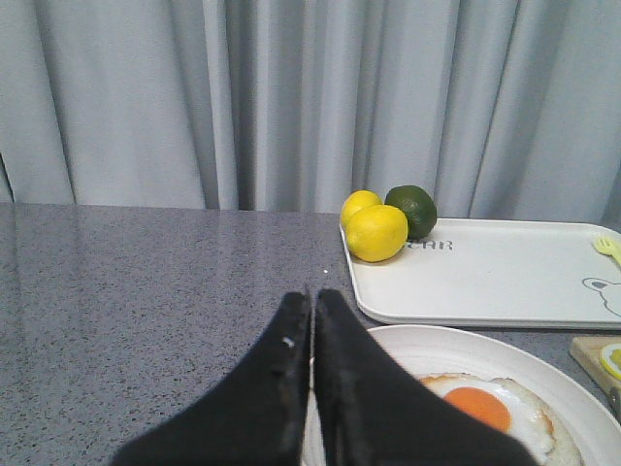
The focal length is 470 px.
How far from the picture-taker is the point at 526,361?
1.150 feet

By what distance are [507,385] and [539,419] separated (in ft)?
0.10

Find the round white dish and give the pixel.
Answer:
(543,373)

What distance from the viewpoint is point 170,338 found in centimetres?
40.4

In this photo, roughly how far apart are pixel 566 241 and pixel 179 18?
1.961ft

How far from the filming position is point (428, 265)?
55.2 cm

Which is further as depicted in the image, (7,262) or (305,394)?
(7,262)

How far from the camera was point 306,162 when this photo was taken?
29.39 inches

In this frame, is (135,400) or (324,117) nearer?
(135,400)

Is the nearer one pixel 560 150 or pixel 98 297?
pixel 98 297

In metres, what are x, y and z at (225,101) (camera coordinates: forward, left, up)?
(0.681, 0.123, 0.157)

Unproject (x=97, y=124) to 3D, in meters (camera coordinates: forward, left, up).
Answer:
(0.695, 0.310, 0.125)

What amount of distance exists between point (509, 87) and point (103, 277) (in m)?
0.58

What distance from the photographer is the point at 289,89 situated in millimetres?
703

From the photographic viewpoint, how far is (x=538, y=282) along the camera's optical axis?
52.4 cm

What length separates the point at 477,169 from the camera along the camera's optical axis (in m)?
0.72

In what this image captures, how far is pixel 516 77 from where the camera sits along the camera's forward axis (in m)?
0.67

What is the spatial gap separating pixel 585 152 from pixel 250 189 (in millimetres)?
519
